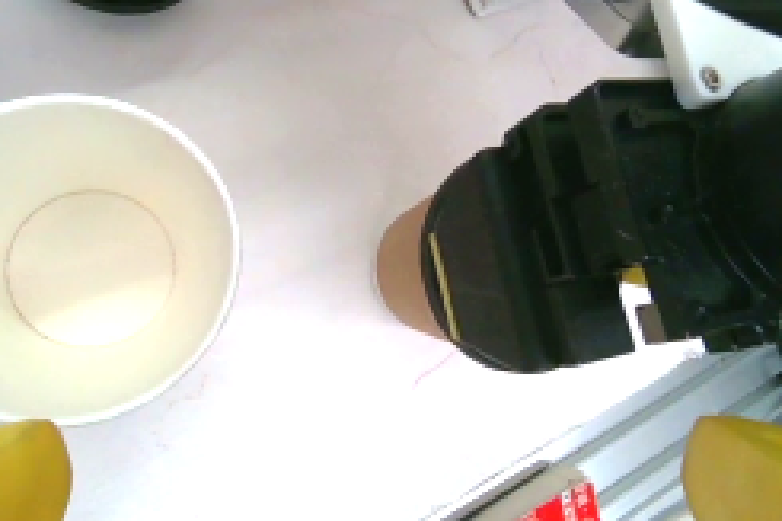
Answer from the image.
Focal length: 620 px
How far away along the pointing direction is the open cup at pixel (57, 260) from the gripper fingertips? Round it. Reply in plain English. Moving straight along its axis, the tool tip reaches the level of the open cup at pixel (57, 260) after 14 cm.
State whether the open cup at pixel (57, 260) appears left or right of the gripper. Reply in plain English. In the photo, the open cup at pixel (57, 260) is found to the left of the gripper.
